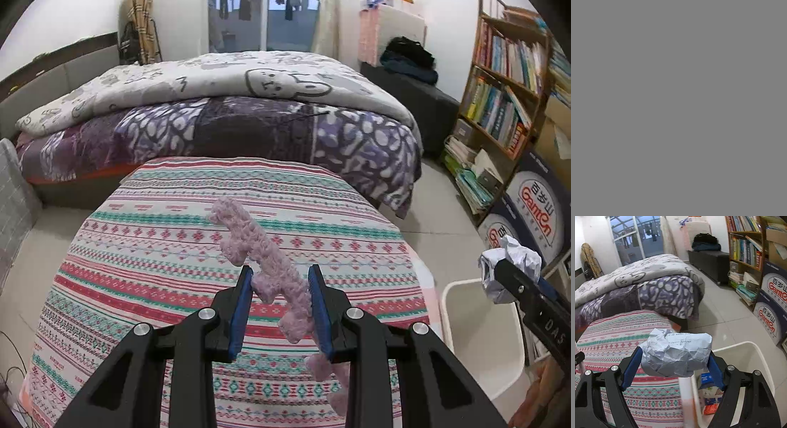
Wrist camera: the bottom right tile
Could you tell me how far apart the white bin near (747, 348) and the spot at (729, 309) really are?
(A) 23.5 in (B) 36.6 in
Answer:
(A) 23.5 in
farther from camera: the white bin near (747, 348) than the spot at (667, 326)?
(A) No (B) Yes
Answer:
(A) No
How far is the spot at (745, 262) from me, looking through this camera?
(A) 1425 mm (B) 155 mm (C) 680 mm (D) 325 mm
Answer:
(C) 680 mm
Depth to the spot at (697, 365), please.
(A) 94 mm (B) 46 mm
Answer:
(A) 94 mm
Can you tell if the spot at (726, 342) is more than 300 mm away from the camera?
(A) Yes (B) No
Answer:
(A) Yes
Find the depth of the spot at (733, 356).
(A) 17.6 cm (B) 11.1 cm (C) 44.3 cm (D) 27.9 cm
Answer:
(D) 27.9 cm
